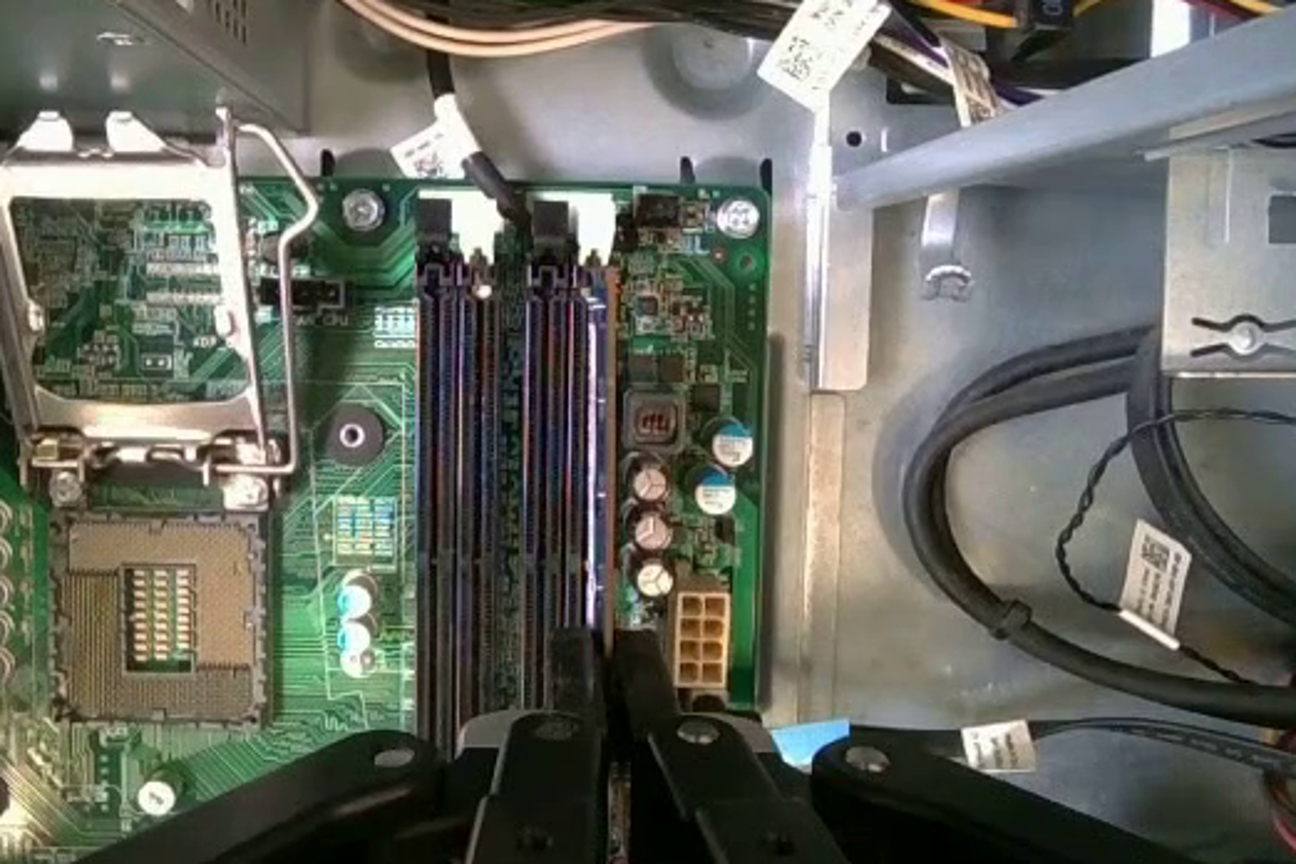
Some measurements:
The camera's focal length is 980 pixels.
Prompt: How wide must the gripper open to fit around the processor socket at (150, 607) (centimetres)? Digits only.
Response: 4.0

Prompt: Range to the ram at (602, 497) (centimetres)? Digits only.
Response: 18.0

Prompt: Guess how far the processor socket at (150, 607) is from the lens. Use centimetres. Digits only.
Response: 19.2

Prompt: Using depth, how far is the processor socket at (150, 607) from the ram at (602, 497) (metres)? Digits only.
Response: 0.092

